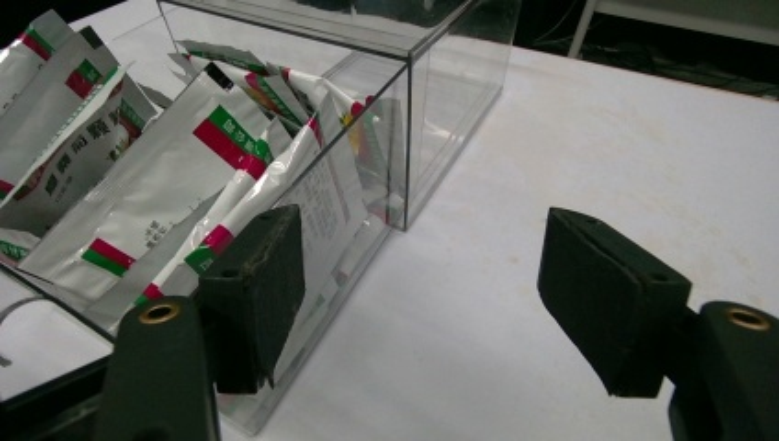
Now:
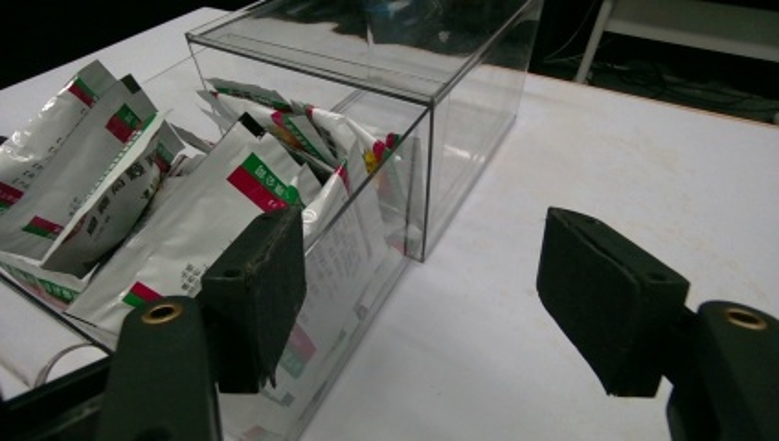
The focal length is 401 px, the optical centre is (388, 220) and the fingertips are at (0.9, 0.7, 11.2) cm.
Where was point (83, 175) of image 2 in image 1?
[41, 132]
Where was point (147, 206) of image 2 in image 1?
[111, 165]
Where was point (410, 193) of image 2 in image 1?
[390, 159]
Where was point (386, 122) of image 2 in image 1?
[367, 86]
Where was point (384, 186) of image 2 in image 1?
[364, 151]
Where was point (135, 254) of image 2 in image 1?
[93, 209]
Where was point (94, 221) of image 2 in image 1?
[54, 180]
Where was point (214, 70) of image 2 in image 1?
[186, 31]
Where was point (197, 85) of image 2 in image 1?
[168, 47]
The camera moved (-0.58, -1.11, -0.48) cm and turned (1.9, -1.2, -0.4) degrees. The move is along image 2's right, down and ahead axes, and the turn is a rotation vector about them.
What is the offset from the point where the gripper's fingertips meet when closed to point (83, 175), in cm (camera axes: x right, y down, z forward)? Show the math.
In image 1: (41, 132)
Lens distortion: small
Corrected for the turn = (41, 132) rotated by (-1.9, 1.2, 0.4) degrees = (58, 145)
Shift in y = 145 - 175 = -30 px
Pixels from centre = 145 - 220 = -75 px
Depth = (focal length * move down - pixels from centre * move ahead) / shift = (401 * (-1.11) - (-75) * (-0.48)) / (-30) = (-445.11 - 36) / (-30) = -481.11 / (-30) = 16.0 cm
Right of the camera = (x - centre x) * depth / focal length = (83 - 388) * 16.0 / 401 = -12.2 cm
Down from the camera = (y - centre y) * depth / focal length = (175 - 220) * 16.0 / 401 = -1.8 cm
From the fingertips = (right, down, depth) - fingertips = (-12.2, -1.8, 16.0) - (0.9, 0.7, 11.2) = (-13.1, -2.5, 4.8) cm
Between the fingers? no
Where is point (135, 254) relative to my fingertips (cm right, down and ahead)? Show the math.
In image 1: (93, 209)
Lens distortion: small
Corrected for the turn = (93, 209) rotated by (-1.9, 1.2, 0.4) degrees = (106, 220)
Shift in y = 220 - 254 = -34 px
Pixels from centre = 220 - 220 = 0 px
Depth = (focal length * move down - pixels from centre * move ahead) / shift = (401 * (-1.11) - 0 * (-0.48)) / (-34) = (-445.11 - 0) / (-34) = -445.11 / (-34) = 13.1 cm
Right of the camera = (x - centre x) * depth / focal length = (135 - 388) * 13.1 / 401 = -8.3 cm
Down from the camera = (y - centre y) * depth / focal length = (254 - 220) * 13.1 / 401 = 1.1 cm
From the fingertips = (right, down, depth) - fingertips = (-8.3, 1.1, 13.1) - (0.9, 0.7, 11.2) = (-9.2, 0.4, 1.9) cm
Between the fingers? no
